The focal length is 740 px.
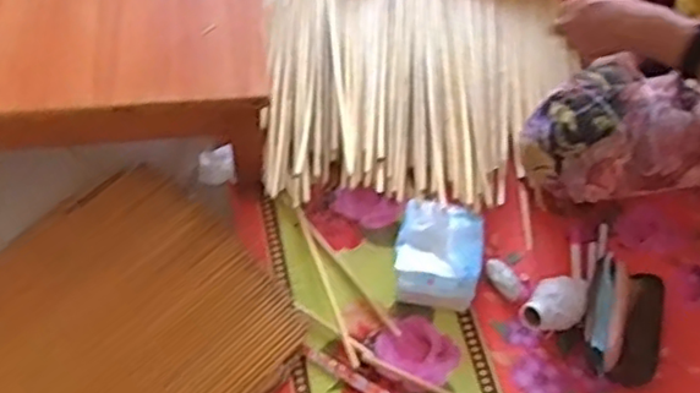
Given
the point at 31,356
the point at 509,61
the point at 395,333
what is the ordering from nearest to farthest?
the point at 31,356 < the point at 395,333 < the point at 509,61

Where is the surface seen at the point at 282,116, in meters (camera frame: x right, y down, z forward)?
(-0.105, -0.123, 1.146)

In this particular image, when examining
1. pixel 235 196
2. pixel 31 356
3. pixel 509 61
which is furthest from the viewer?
pixel 509 61

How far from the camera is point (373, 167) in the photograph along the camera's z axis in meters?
1.053

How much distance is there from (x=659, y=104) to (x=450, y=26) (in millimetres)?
408

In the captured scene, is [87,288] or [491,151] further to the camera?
[491,151]

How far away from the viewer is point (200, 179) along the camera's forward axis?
1.093m

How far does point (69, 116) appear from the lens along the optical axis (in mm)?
856

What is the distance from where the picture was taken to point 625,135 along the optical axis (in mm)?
1003

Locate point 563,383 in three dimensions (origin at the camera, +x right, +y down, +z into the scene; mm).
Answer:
(270, 237, 951)

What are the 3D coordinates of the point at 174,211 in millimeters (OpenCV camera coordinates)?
(-232, 19, 975)

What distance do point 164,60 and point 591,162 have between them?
22.50 inches

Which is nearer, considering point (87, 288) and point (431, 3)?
point (87, 288)

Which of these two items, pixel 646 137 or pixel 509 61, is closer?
pixel 646 137

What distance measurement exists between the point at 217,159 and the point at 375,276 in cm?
29.8

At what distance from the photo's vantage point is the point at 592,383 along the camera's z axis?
0.954 m

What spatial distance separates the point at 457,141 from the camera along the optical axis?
44.77 inches

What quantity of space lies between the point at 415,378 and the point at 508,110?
49.7 cm

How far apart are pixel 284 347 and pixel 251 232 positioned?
0.597 feet

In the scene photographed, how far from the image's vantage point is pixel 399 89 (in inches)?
46.52

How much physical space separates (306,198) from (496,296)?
0.969 feet

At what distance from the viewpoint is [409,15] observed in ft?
4.346

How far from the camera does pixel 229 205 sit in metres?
1.065
